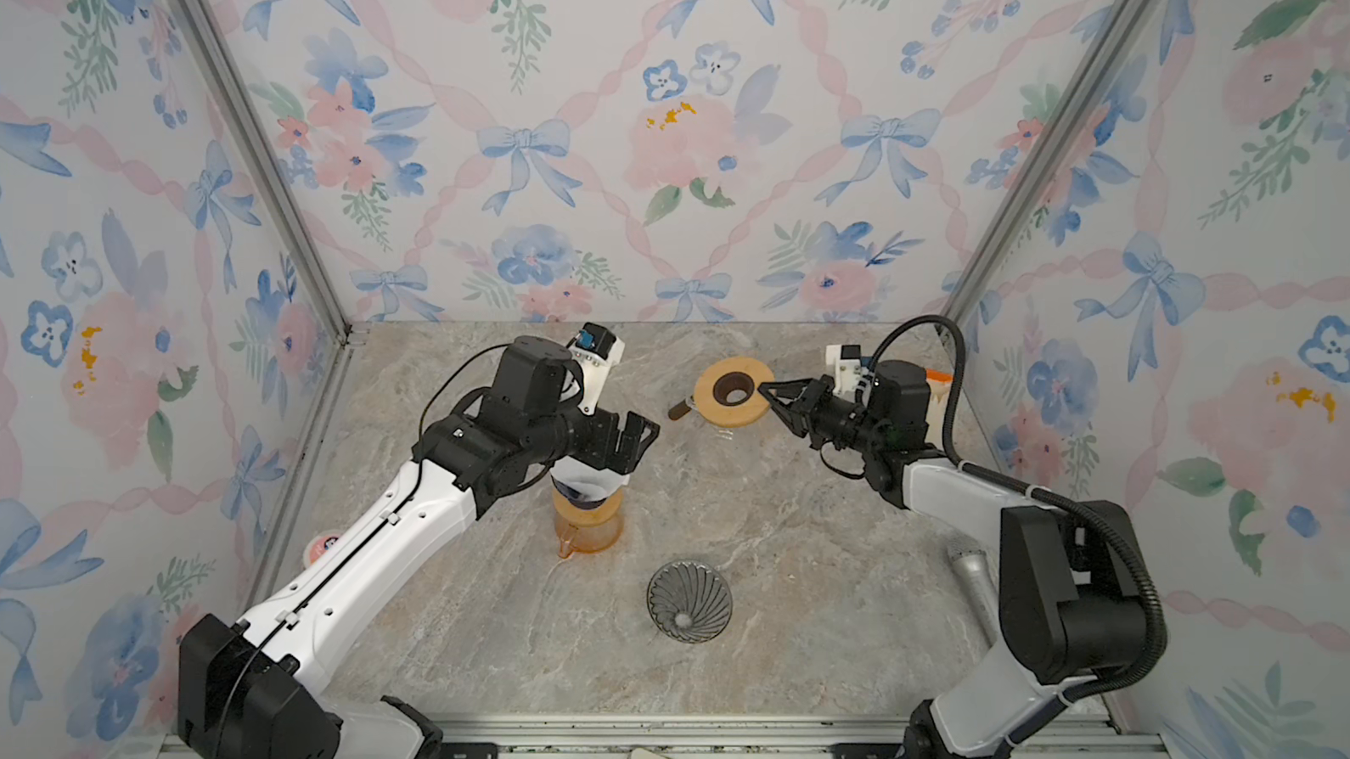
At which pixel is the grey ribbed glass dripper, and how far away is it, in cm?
(689, 600), 85.8 cm
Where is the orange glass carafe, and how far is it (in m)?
(582, 525), 0.870 m
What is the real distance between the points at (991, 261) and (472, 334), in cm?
94.4
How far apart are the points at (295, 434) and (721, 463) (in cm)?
74.9
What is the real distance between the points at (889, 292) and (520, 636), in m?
0.913
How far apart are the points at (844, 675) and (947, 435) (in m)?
0.361
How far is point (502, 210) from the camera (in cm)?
107.4
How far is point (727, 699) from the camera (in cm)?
81.5
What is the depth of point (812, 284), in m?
1.201
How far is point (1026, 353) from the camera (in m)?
1.044
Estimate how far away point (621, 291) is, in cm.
121.0
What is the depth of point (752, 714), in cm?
80.5
